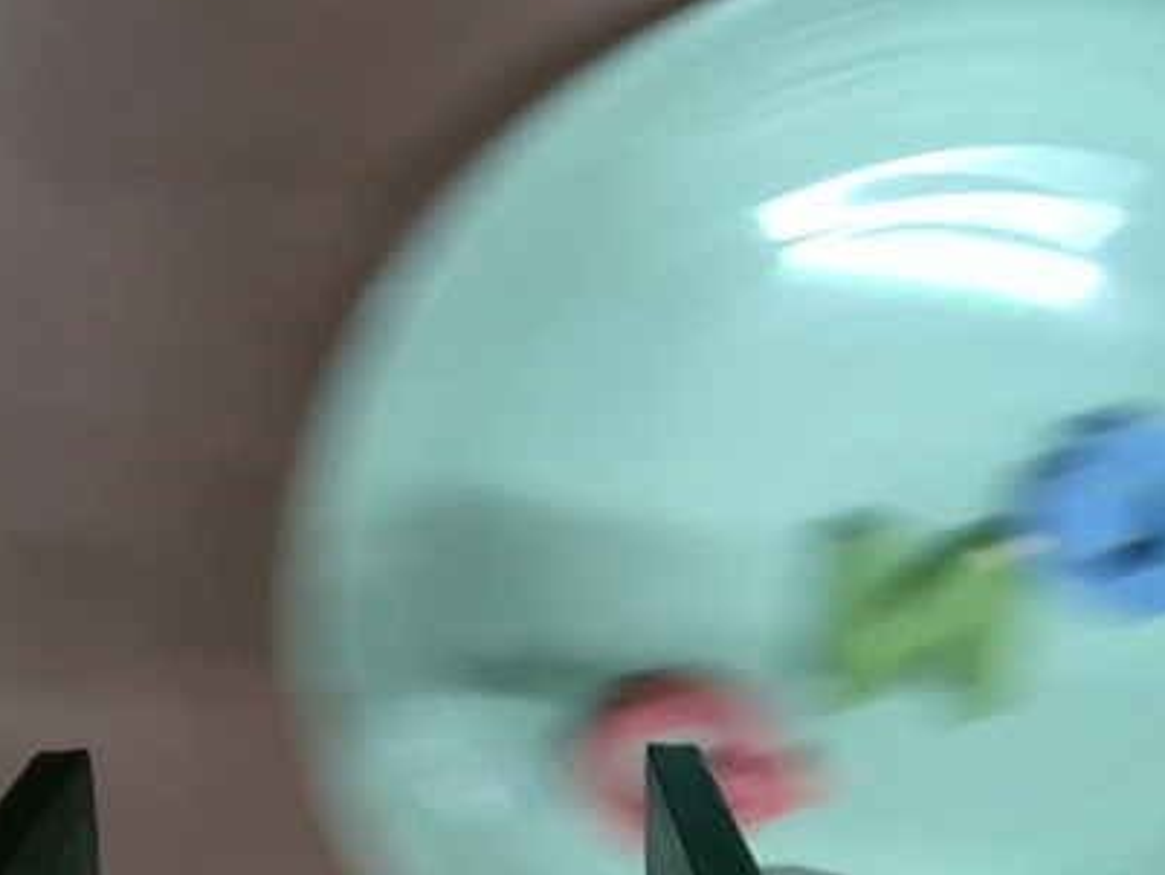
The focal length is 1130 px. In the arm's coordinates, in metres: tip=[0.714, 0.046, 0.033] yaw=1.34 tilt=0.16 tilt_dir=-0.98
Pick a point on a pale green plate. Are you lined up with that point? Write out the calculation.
Pale green plate: pixel (940, 192)
Going straight down, the gripper lands at: (382, 728)
Error right in the picture ≈ 0.084 m
Error up in the picture ≈ 0.083 m
Picture right, in the arm's axes = (cos(yaw), sin(yaw)) = (cos(1.34), sin(1.34)) = (0.229, 0.973)
Picture up, in the arm's axes = (-sin(yaw), cos(yaw)) = (-0.973, 0.229)
Move = error right × picture right + error up × picture up = 0.084 × (0.229, 0.973) + 0.083 × (-0.973, 0.229) = (-0.062, 0.101) m
New position = tip + move = (0.714, 0.046) + (-0.062, 0.101) = (0.652, 0.147) m
Distance to move = √((-0.062)² + 0.101²) = 0.119 m
Lined up (within 0.02 m)? 0.119 ≥ 0.02, so no
